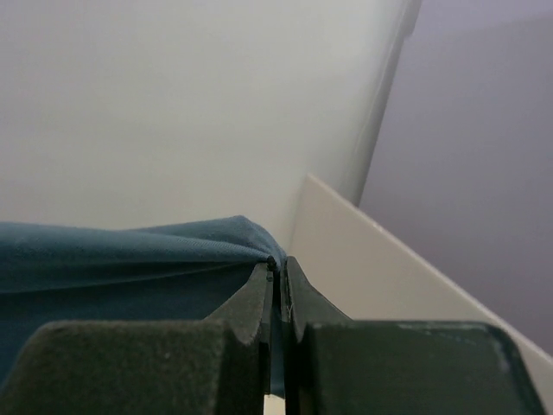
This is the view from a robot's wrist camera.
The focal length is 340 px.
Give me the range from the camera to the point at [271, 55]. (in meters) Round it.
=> 0.67 m
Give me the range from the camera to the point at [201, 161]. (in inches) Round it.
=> 28 in
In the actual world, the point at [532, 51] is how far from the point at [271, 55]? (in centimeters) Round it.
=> 44 cm
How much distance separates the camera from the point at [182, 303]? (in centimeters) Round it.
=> 16 cm
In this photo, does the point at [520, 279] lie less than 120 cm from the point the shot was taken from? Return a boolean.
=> True
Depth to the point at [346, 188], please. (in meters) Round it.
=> 0.85 m
